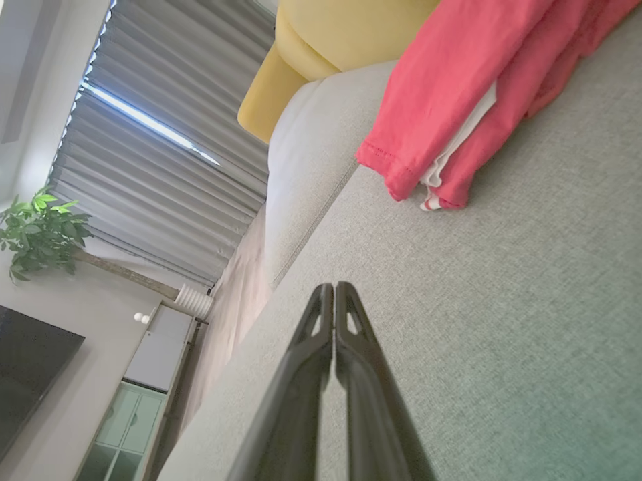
Question: Looking at this photo, what's the depth of the point at (323, 20)?
Answer: 0.95m.

Question: Could you check which is nearer to the camera, the point at (434, 147) or the point at (168, 333)?
Answer: The point at (434, 147).

Question: Depth to the point at (47, 60), please.
Answer: 3.04m.

Question: In this picture, how far from the camera is the point at (239, 20)?
Answer: 3.14m.

Question: From the viewpoint of this shot, is the point at (70, 360) under 1m away?
Answer: No.

Question: Estimate depth: the point at (285, 115).
Answer: 2.10m.

